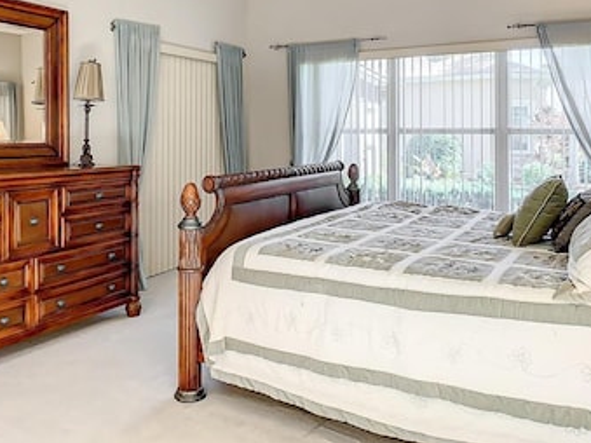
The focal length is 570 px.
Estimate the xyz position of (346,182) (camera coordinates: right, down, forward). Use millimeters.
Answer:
(419, -348, 4867)

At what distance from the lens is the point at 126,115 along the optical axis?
4.45 meters

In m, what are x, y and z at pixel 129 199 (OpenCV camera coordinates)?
(-1.16, -0.16, 3.89)

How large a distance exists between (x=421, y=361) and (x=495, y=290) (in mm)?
376

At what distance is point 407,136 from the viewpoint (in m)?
5.48

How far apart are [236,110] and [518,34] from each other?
9.00 ft

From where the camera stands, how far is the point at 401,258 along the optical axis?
247 centimetres

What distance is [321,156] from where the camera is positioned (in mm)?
5679

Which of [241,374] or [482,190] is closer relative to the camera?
[241,374]

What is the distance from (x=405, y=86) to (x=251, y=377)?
3.63 metres

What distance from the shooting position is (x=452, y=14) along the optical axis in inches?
198

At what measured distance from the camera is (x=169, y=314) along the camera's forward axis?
13.4 ft

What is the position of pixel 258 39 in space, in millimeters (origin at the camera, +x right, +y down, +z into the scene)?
(-399, -1975, 5944)

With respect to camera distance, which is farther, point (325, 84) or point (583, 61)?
point (325, 84)

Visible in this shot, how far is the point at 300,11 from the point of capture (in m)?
5.70

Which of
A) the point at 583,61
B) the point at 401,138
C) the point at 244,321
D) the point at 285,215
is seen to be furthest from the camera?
the point at 401,138

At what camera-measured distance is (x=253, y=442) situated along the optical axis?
2449mm

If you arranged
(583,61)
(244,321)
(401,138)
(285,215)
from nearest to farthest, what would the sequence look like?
(244,321), (285,215), (583,61), (401,138)

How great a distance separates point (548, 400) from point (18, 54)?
352 centimetres

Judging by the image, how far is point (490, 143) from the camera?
5.14 meters

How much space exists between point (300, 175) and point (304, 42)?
8.57 ft

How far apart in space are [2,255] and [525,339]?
2.60 metres

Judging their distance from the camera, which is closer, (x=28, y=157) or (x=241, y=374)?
(x=241, y=374)
